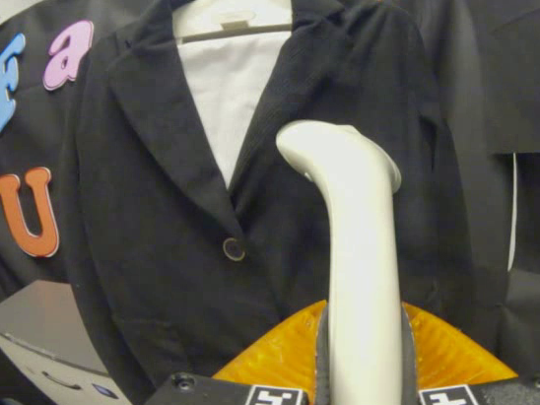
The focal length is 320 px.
(1) how far away is the surface at (437,3) from the camera in this shot
Solution: about 27.4 in
(2) So how far is the surface at (441,235) from the surface at (444,250)?
Solution: about 0.8 in
(3) How far is the surface at (235,208) from where the picture was taken?
Solution: about 10.3 in
(4) Depth estimate for the surface at (282,289), please.
Solution: about 10.5 in
